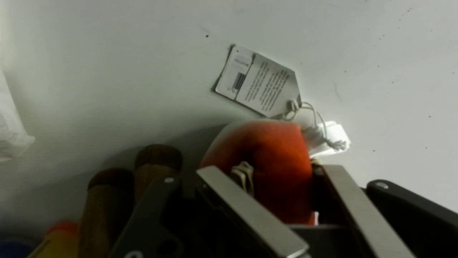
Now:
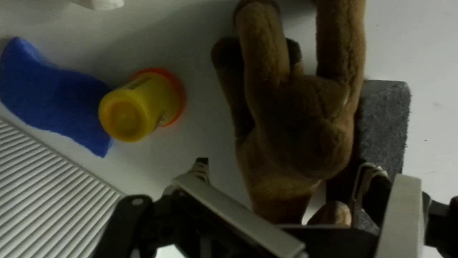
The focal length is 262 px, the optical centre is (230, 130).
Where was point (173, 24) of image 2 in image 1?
[56, 183]
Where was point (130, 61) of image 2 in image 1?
[39, 215]
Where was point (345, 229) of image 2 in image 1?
on the gripper
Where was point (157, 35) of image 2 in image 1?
[49, 193]
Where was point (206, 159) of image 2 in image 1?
on the gripper
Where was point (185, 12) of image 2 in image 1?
[61, 173]
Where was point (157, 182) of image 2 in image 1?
out of view
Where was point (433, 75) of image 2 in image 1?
hidden
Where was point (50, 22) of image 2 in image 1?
out of view
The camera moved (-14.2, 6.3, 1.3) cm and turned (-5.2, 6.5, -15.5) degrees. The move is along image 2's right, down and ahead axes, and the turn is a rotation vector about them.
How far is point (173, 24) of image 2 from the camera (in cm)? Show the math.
In image 1: (56, 183)
Lens distortion: small
With the camera's turn undone = (56, 183) rotated by (5.2, -6.5, 15.5) degrees = (6, 106)
Disparity in x = 6 − 173 = -167 px
Pixels from centre = 6 − 230 = -224 px
Depth = (focal length × move right − pixels from centre × move ahead) ÷ disparity = (262 × (-14.2) − (-224) × 1.3) ÷ (-167) = (-3720.4 − (-291.2)) ÷ (-167) = -3429.2 ÷ (-167) = 20.5 cm
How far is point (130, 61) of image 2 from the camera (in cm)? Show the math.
In image 1: (39, 215)
Lens distortion: small
With the camera's turn undone = (39, 215) rotated by (5.2, -6.5, 15.5) degrees = (-21, 135)
Disparity in x = -21 − 130 = -151 px
Pixels from centre = -21 − 230 = -251 px
Depth = (focal length × move right − pixels from centre × move ahead) ÷ disparity = (262 × (-14.2) − (-251) × 1.3) ÷ (-151) = (-3720.4 − (-326.3)) ÷ (-151) = -3394.1 ÷ (-151) = 22.5 cm
